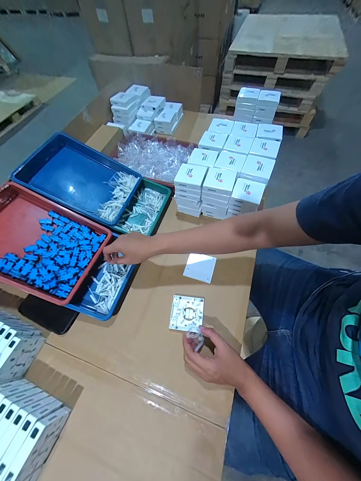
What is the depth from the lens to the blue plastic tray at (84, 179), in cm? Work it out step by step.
Edge pixels: (31, 154), (128, 204)
Physical span across the view ~ 36.3 cm
Span in the image = sqrt((128 - 31)**2 + (204 - 154)**2) = 109 px
Focal length ~ 170 px
Distance from the camera = focal length * physical span / span in the image = 170 * 36.3 / 109 = 56.6 cm
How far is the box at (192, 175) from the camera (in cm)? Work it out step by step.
Edge pixels: (175, 176), (205, 176)
Physical span across the view ~ 9.4 cm
Span in the image = 205 - 175 = 30 px
Distance from the camera = focal length * physical span / span in the image = 170 * 9.4 / 30 = 53.3 cm
